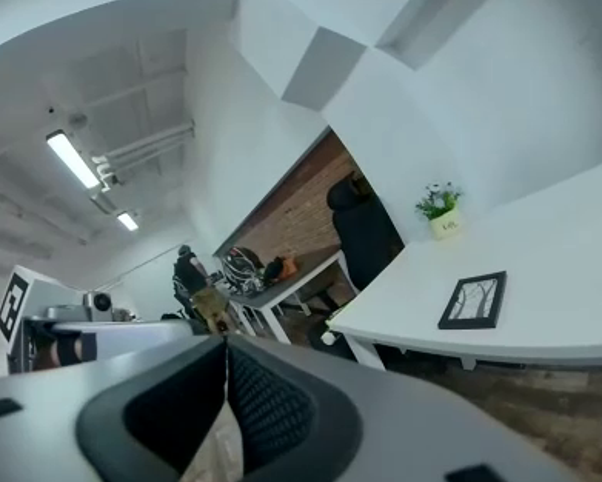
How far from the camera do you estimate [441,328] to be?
441mm

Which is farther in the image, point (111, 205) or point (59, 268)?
point (59, 268)

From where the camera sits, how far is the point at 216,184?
290.0 cm

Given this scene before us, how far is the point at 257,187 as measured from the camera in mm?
2116

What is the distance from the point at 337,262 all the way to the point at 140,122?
9.354ft

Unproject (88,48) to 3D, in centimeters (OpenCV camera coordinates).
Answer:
(-86.1, -85.1, 53.4)

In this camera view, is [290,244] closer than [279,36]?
No

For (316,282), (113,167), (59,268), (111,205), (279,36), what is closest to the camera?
(279,36)

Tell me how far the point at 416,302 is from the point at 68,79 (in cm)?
289.6

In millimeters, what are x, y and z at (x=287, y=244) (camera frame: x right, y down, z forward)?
(-147, 34, 2561)

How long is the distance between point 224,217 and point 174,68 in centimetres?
214.1

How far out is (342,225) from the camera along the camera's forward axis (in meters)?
1.504

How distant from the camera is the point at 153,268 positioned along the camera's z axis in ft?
15.309

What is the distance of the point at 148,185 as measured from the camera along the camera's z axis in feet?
11.916

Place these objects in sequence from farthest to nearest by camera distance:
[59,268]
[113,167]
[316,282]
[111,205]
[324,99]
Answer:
[59,268]
[111,205]
[113,167]
[316,282]
[324,99]

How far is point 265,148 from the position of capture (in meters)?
1.705

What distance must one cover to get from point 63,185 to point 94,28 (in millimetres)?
3222

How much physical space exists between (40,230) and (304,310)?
4.872 m

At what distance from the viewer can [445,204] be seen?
0.757 metres

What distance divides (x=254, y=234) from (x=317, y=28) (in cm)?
264.2

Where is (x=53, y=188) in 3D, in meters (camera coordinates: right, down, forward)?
(-3.575, -0.735, 2.130)

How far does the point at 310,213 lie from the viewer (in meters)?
1.958

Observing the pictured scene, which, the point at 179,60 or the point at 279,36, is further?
the point at 179,60
